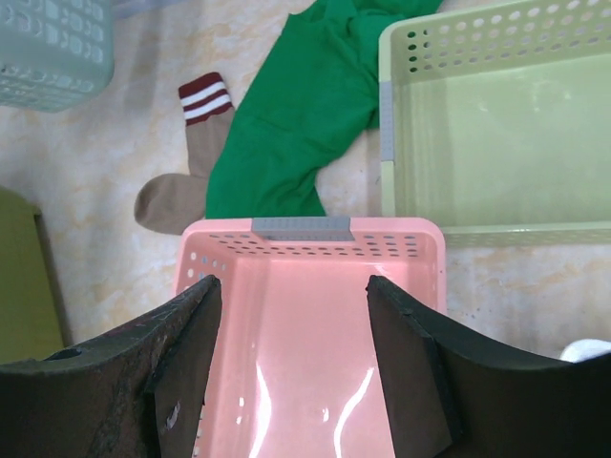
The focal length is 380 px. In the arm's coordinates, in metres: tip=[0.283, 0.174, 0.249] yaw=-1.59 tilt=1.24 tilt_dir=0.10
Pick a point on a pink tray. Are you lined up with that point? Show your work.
Pink tray: pixel (293, 391)
Going straight down, the gripper lands at: (378, 333)
Error right in the picture ≈ -0.074 m
Error up in the picture ≈ -0.052 m
Picture right, in the arm's axes = (cos(yaw), sin(yaw)) = (cos(-1.59), sin(-1.59)) = (-0.019, -1.000)
Picture up, in the arm's axes = (-sin(yaw), cos(yaw)) = (1.000, -0.019)
Move = error right × picture right + error up × picture up = -0.074 × (-0.019, -1.000) + (-0.052) × (1.000, -0.019) = (-0.051, 0.075) m
New position = tip + move = (0.283, 0.174) + (-0.051, 0.075) = (0.232, 0.249) m
Length of the move = √((-0.051)² + 0.075²) = 0.091 m
Lined up (within 0.02 m)? 0.091 ≥ 0.02, so no
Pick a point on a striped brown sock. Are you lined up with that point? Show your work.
Striped brown sock: pixel (170, 202)
Going straight down, the gripper lands at: (378, 333)
Error right in the picture ≈ -0.243 m
Error up in the picture ≈ 0.160 m
Picture right, in the arm's axes = (cos(yaw), sin(yaw)) = (cos(-1.59), sin(-1.59)) = (-0.019, -1.000)
Picture up, in the arm's axes = (-sin(yaw), cos(yaw)) = (1.000, -0.019)
Move = error right × picture right + error up × picture up = -0.243 × (-0.019, -1.000) + 0.160 × (1.000, -0.019) = (0.165, 0.240) m
New position = tip + move = (0.283, 0.174) + (0.165, 0.240) = (0.448, 0.414) m
Length of the move = √(0.165² + 0.240²) = 0.291 m
Lined up (within 0.02 m)? 0.291 ≥ 0.02, so no
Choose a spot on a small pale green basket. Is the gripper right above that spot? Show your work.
Small pale green basket: pixel (495, 93)
Going straight down, the gripper lands at: (378, 333)
Error right in the picture ≈ 0.137 m
Error up in the picture ≈ 0.236 m
Picture right, in the arm's axes = (cos(yaw), sin(yaw)) = (cos(-1.59), sin(-1.59)) = (-0.019, -1.000)
Picture up, in the arm's axes = (-sin(yaw), cos(yaw)) = (1.000, -0.019)
Move = error right × picture right + error up × picture up = 0.137 × (-0.019, -1.000) + 0.236 × (1.000, -0.019) = (0.233, -0.141) m
New position = tip + move = (0.283, 0.174) + (0.233, -0.141) = (0.516, 0.033) m
Length of the move = √(0.233² + (-0.141)²) = 0.272 m
Lined up (within 0.02 m)? 0.272 ≥ 0.02, so no
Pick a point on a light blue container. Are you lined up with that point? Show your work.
Light blue container: pixel (55, 42)
Going straight down, the gripper lands at: (378, 333)
Error right in the picture ≈ -0.255 m
Error up in the picture ≈ 0.250 m
Picture right, in the arm's axes = (cos(yaw), sin(yaw)) = (cos(-1.59), sin(-1.59)) = (-0.019, -1.000)
Picture up, in the arm's axes = (-sin(yaw), cos(yaw)) = (1.000, -0.019)
Move = error right × picture right + error up × picture up = -0.255 × (-0.019, -1.000) + 0.250 × (1.000, -0.019) = (0.255, 0.250) m
New position = tip + move = (0.283, 0.174) + (0.255, 0.250) = (0.538, 0.424) m
Length of the move = √(0.255² + 0.250²) = 0.357 m
Lined up (within 0.02 m)? 0.357 ≥ 0.02, so no
